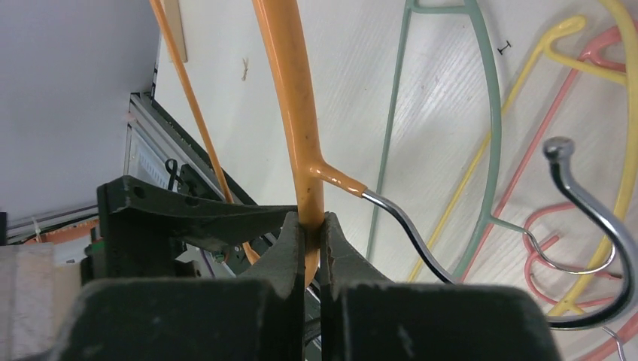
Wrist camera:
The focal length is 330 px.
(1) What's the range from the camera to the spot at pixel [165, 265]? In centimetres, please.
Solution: That's 18.5 cm.
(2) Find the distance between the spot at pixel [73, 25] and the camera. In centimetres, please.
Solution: About 51.8 cm from the camera.
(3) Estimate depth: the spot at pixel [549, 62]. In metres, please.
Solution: It's about 0.241 m away.
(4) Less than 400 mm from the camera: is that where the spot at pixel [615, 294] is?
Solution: Yes.
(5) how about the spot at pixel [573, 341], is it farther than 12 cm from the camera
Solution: Yes.
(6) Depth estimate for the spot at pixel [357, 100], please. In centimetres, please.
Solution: It's roughly 34.6 cm from the lens.
